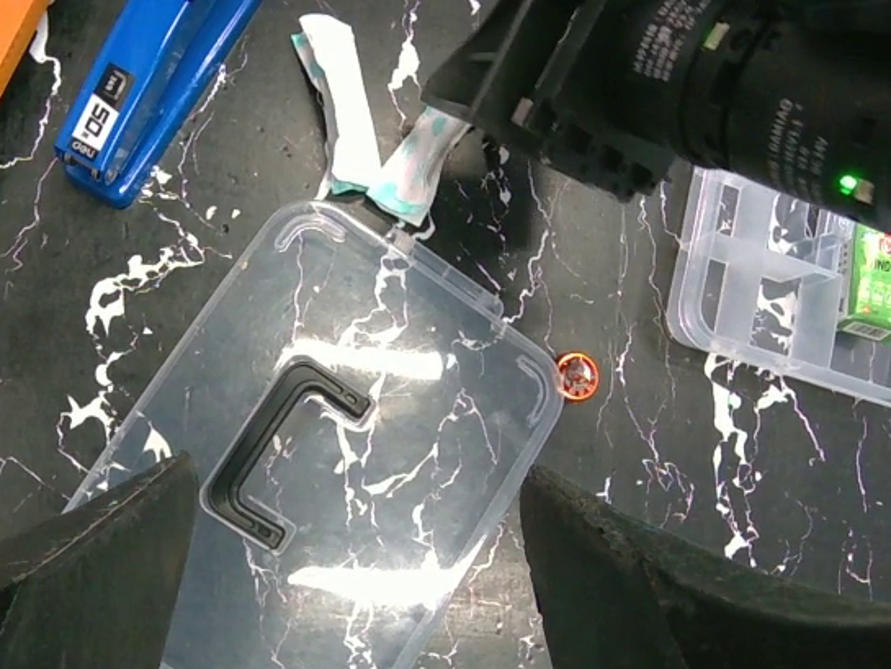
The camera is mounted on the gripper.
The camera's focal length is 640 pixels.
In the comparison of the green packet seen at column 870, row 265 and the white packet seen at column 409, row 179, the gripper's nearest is the white packet.
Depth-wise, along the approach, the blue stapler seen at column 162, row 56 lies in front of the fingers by 8 inches.
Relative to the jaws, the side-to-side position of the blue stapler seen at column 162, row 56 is 3 inches left.
